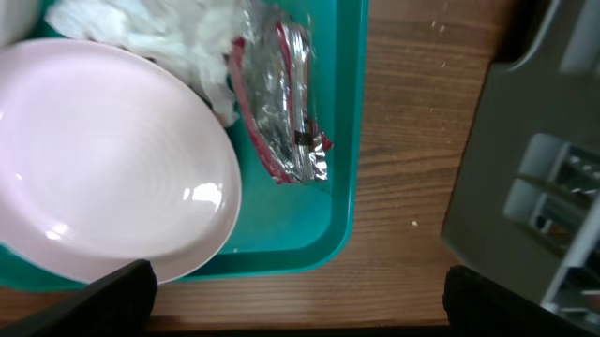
> Is the white bowl at (x=122, y=183) left or right of the robot hand?
Confirmed: left.
> How much farther forward along the tool axis is the teal tray at (x=291, y=235) than the fingertips?
Still 141 mm.
> what's the side-to-side gap from the fingers to the teal tray at (x=291, y=235)
For the teal tray at (x=291, y=235): 8 mm to the left.
> Forward distance along the gripper's pointing direction, fingertips to the white bowl at (x=122, y=183)?
129 mm more.
